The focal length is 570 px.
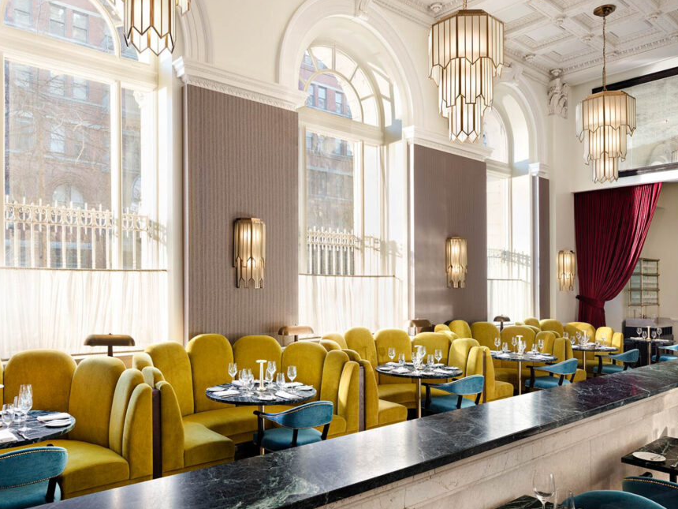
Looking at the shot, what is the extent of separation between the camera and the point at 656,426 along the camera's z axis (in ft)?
10.6

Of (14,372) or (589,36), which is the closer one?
(14,372)

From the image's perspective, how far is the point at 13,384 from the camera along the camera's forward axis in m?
4.34

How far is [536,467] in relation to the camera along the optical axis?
2.28 meters

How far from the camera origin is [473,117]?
167 inches

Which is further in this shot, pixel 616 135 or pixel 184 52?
pixel 616 135

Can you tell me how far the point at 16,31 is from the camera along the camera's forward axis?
4.95 m

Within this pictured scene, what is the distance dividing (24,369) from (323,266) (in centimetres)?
379

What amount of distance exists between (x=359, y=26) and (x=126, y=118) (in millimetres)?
3470

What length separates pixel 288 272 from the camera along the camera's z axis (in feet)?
21.0

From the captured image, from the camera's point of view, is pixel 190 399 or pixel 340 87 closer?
pixel 190 399

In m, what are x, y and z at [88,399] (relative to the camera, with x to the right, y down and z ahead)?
(-1.91, 1.11, 4.30)

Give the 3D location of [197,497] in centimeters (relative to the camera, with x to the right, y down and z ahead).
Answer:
(-37, 64, 150)

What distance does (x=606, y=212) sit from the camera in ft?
35.0

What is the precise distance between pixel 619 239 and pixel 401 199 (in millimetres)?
4887

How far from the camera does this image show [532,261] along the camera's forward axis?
10433 mm

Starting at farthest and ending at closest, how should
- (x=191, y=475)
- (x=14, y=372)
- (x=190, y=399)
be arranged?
(x=190, y=399) > (x=14, y=372) > (x=191, y=475)

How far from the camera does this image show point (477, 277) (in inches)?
353

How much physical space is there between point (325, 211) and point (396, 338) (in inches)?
73.3

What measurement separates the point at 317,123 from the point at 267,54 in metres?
1.30

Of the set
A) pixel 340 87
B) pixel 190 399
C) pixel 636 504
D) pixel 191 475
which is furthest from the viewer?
pixel 340 87

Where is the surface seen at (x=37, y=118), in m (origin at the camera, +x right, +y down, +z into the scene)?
(-2.74, -1.23, 5.08)

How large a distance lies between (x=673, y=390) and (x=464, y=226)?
18.4 feet
